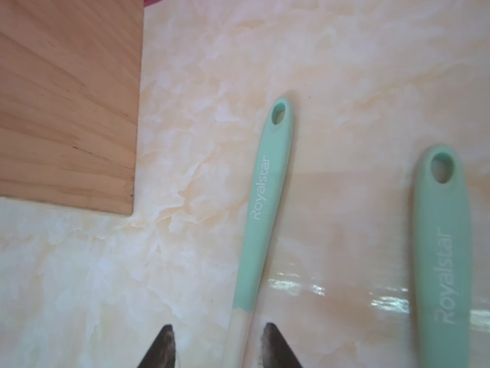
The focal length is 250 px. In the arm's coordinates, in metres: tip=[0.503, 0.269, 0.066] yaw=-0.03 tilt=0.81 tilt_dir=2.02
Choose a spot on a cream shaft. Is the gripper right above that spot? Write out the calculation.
Cream shaft: pixel (233, 360)
Where the gripper would land: (252, 316)
Offset right in the picture ~ -0.012 m
Offset up in the picture ~ -0.023 m
Picture right, in the arm's axes = (cos(yaw), sin(yaw)) = (cos(-0.03), sin(-0.03)) = (1.000, -0.030)
Picture up, in the arm's axes = (-sin(yaw), cos(yaw)) = (0.030, 1.000)
Move = offset right * picture right + offset up * picture up = -0.012 * (1.000, -0.030) + (-0.023) * (0.030, 1.000) = (-0.013, -0.023) m
Target = tip + move = (0.503, 0.269) + (-0.013, -0.023) = (0.490, 0.246) m
Distance to move = sqrt((-0.013)**2 + (-0.023)**2) = 0.026 m
Lined up (within 0.02 m)? 0.026 >= 0.02, so no
